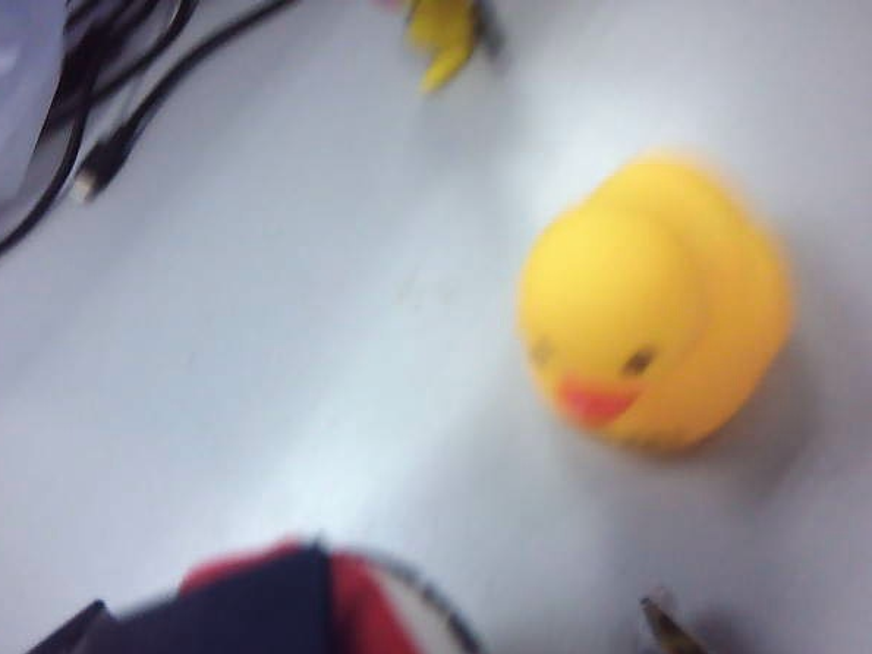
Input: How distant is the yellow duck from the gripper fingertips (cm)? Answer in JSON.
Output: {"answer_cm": 5.8}
